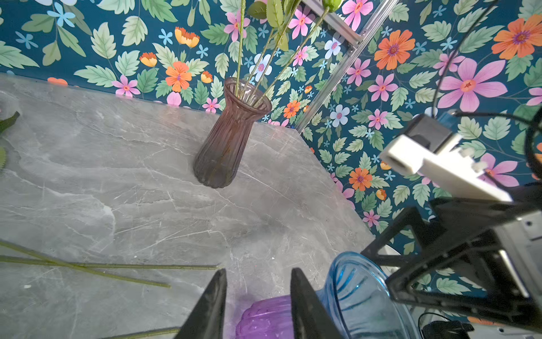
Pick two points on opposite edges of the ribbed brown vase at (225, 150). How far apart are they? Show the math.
True size ≈ 23.0 cm
Edges: (212, 187), (251, 85)
Size in the image = √((251 − 212)² + (187 − 85)²) = 109 px
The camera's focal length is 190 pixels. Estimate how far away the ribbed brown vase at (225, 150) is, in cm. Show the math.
Depth = focal length × true size ÷ size in the image = 190 × 23.0 ÷ 109 = 40.1 cm
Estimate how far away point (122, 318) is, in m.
0.24
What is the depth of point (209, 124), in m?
0.61
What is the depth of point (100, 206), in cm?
31.2
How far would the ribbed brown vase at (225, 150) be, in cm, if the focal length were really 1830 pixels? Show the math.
Depth = focal length × true size ÷ size in the image = 1830 × 23.0 ÷ 109 = 386.1 cm
